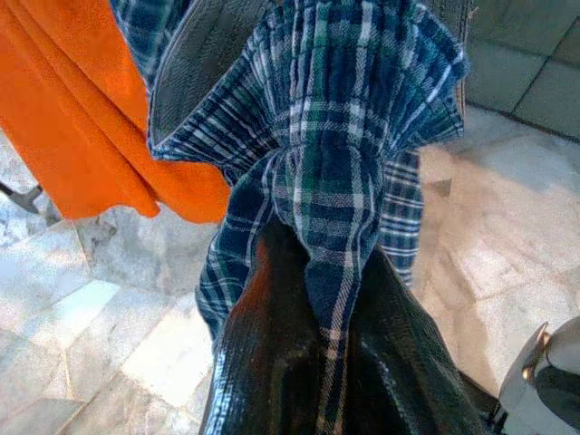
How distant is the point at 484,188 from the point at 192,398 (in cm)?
79.1

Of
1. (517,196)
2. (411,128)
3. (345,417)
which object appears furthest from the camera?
(517,196)

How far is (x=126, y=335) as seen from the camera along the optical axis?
2.510ft

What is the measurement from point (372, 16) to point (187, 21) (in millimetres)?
93

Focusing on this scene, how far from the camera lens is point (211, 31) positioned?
0.130 meters

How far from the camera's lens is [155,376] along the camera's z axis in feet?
2.359

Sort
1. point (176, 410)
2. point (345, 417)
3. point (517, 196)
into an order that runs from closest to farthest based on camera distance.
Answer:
point (345, 417) < point (176, 410) < point (517, 196)

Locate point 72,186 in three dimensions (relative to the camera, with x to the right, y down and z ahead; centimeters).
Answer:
(-37.2, -5.3, 61.6)

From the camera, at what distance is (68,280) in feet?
2.758

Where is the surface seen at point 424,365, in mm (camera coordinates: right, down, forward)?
(20, 22, 55)

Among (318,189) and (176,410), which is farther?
(176,410)

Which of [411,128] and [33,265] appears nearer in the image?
[411,128]

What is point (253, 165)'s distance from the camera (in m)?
0.118

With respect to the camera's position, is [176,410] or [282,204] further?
[176,410]

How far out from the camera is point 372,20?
0.065 metres

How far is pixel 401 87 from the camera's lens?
0.072 meters

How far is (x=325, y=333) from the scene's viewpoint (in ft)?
0.200

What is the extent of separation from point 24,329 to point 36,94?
0.564 m

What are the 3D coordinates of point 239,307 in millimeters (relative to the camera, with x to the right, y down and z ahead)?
(-9, 15, 62)

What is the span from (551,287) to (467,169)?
1.060ft

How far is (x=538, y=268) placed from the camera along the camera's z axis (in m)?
0.782
